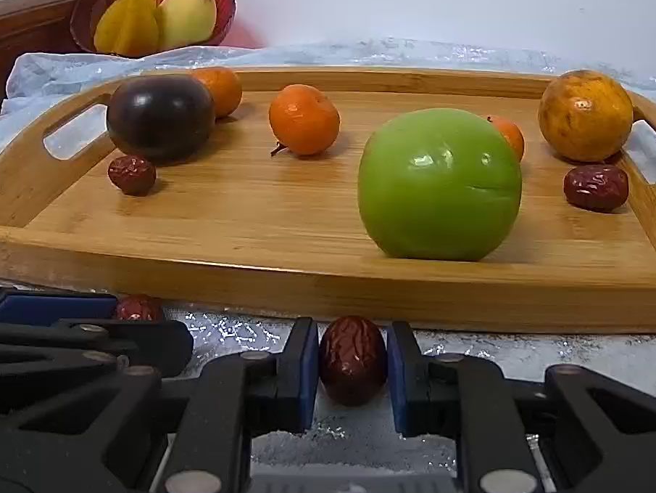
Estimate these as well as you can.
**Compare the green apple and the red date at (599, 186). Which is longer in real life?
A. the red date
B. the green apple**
B.

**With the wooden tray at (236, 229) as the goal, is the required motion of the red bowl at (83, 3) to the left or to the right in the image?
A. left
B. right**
B.

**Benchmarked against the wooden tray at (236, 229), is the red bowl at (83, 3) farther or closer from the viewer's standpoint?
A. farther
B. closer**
A.

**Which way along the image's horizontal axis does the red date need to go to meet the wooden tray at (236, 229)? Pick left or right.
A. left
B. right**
A.

